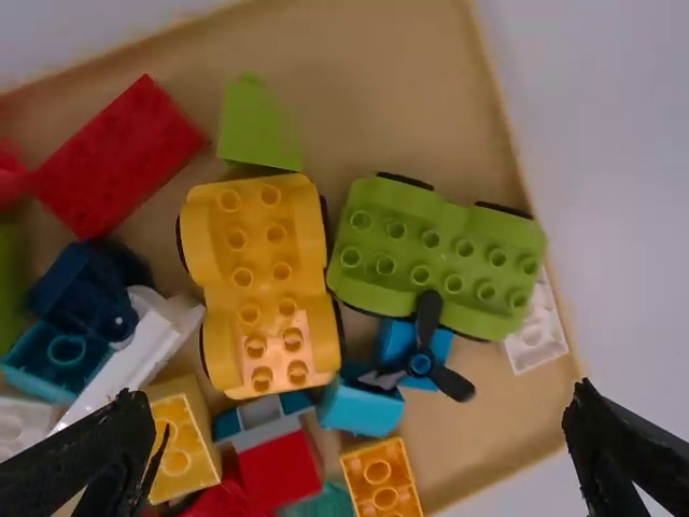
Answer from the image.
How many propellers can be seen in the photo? There is one propeller.
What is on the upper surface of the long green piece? Rows of round raised studs
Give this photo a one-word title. Toys
Distance, the surface at <149, 445> to the wooden tray near <377, 65>? I need it in meters. Leave out the unit. 0.173
